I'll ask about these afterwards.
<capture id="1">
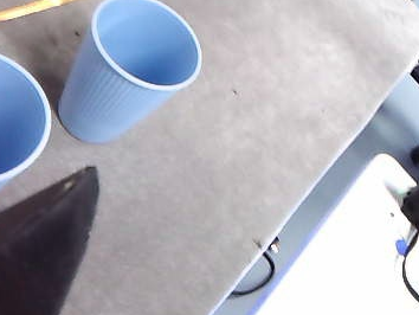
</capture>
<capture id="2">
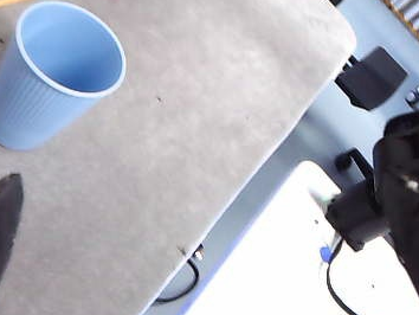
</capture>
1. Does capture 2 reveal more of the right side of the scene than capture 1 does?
yes
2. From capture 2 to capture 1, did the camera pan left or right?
left
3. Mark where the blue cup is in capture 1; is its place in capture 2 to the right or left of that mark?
left
